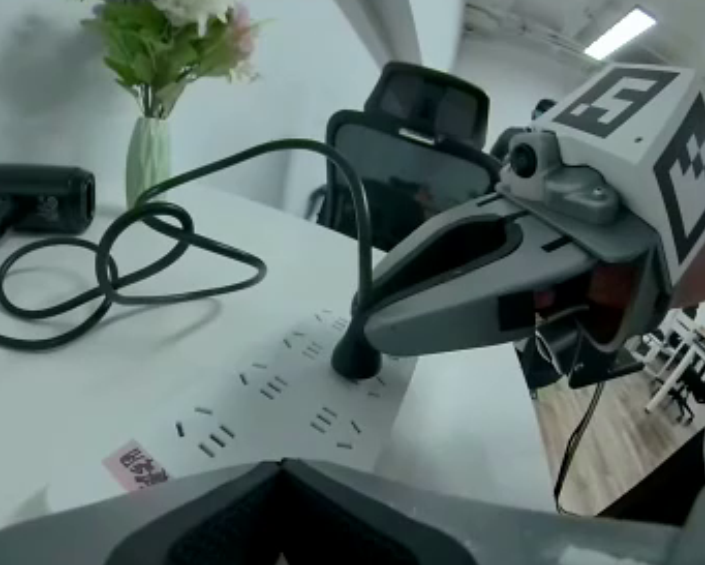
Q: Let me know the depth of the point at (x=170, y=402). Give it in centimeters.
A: 11.3 cm
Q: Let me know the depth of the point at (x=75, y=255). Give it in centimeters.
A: 22.1 cm
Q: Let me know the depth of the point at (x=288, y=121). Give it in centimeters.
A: 85.6 cm
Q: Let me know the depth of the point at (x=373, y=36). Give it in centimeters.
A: 123.0 cm
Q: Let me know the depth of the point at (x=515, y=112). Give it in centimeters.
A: 383.8 cm
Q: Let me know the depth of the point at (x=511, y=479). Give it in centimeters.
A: 18.4 cm
